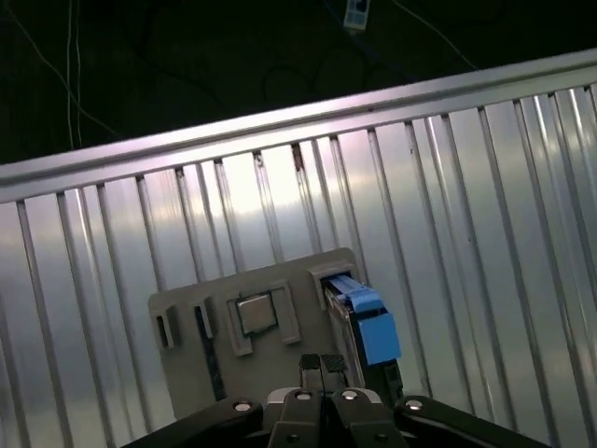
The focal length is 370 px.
> Which is nearer to us in this shot, the point at column 106, row 96 or the point at column 401, row 342?
a) the point at column 401, row 342 b) the point at column 106, row 96
a
> Which is nearer to us in this shot, the point at column 435, row 45 or the point at column 595, row 103?
a) the point at column 595, row 103 b) the point at column 435, row 45
a
> Which is nearer to us in this shot, the point at column 312, row 49 or the point at column 128, row 261?
a) the point at column 312, row 49 b) the point at column 128, row 261
b
> Please compute the straight-line distance between the point at column 520, row 232 and the point at column 128, row 261.
a) 4.8 inches b) 2.6 inches c) 8.7 inches d) 16.0 inches
d
> What's the camera's distance to the point at column 520, row 232?
a) 28.0 inches b) 15.2 inches c) 94.8 inches d) 51.5 inches
b
